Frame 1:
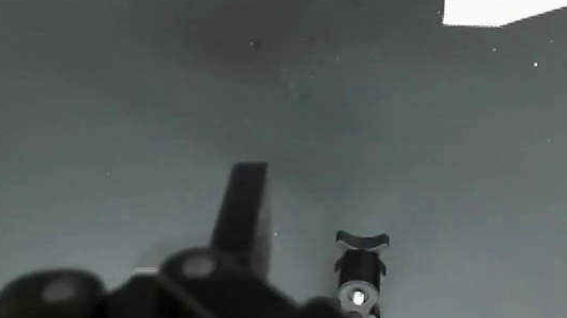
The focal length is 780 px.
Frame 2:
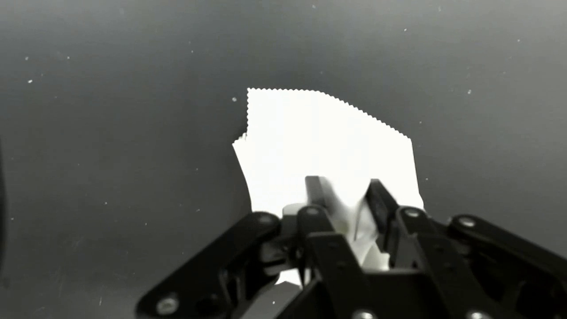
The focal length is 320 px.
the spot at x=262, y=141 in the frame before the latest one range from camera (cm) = 70
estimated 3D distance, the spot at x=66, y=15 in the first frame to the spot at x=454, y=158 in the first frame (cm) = 35
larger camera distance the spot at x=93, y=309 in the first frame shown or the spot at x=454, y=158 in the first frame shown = spot at x=454, y=158 in the first frame shown
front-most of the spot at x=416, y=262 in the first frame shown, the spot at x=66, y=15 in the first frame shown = spot at x=66, y=15 in the first frame shown
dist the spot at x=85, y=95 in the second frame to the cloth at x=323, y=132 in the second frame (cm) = 14
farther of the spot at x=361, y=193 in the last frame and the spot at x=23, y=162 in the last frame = spot at x=23, y=162 in the last frame
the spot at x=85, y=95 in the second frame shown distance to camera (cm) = 20
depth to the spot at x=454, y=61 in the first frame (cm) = 63
